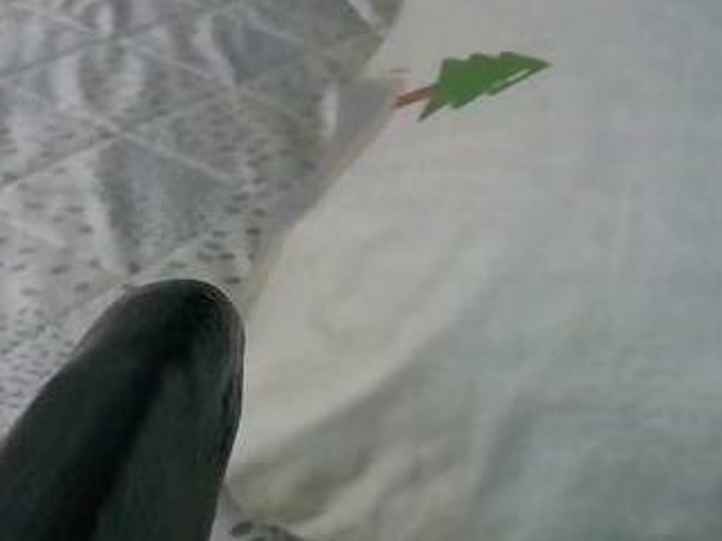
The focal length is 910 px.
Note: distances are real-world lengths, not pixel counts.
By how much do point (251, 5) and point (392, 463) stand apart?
53.6cm

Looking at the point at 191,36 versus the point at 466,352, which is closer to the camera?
the point at 466,352

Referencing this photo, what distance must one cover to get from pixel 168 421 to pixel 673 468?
0.193m

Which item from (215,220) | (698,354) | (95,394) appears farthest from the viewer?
(215,220)

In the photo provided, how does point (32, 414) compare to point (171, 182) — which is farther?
point (171, 182)

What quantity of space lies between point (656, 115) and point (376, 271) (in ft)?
0.337

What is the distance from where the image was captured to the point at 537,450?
24.8 cm

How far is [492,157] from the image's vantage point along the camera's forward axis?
0.949 feet

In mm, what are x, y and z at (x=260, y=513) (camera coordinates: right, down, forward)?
(-33, 80, 305)

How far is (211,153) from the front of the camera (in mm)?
526

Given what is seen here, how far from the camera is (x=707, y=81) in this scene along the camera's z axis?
293 millimetres

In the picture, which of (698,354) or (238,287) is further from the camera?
(238,287)

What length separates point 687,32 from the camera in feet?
1.037

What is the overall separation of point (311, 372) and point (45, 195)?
253 mm

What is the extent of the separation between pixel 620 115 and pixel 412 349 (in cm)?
10.3

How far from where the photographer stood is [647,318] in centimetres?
24.3

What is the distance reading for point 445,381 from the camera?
25.6cm

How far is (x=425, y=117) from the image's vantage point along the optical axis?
32.3 cm

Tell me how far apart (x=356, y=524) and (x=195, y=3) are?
530 mm

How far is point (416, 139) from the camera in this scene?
315 mm

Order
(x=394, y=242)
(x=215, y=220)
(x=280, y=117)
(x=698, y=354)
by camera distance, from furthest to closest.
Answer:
(x=280, y=117) > (x=215, y=220) > (x=394, y=242) > (x=698, y=354)

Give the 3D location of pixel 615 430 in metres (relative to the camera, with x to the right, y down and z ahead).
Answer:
(0.070, 0.044, 0.241)

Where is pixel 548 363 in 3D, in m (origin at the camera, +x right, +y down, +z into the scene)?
(0.052, 0.026, 0.247)
